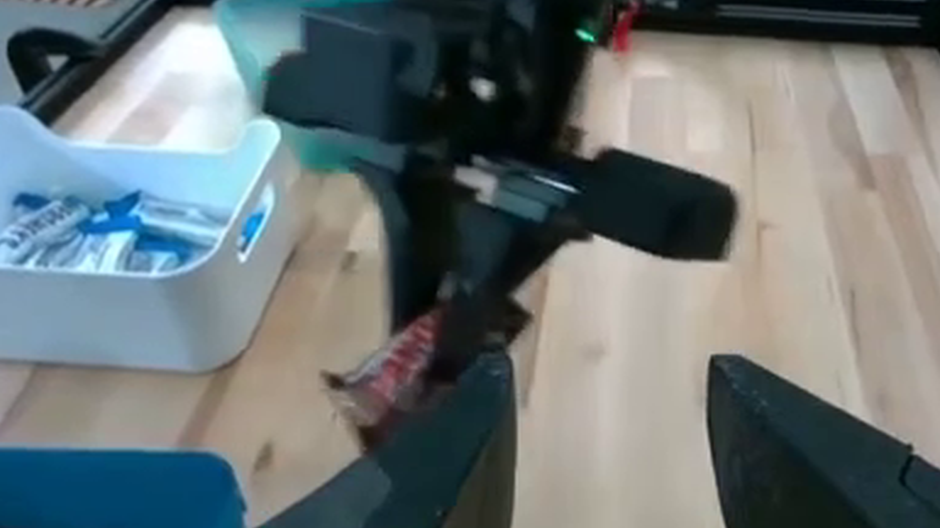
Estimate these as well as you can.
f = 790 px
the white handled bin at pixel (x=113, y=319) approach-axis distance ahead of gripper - 265 mm.
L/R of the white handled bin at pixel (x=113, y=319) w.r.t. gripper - Left.
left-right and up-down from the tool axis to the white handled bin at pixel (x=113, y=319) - Left: 228 mm, down: 114 mm.
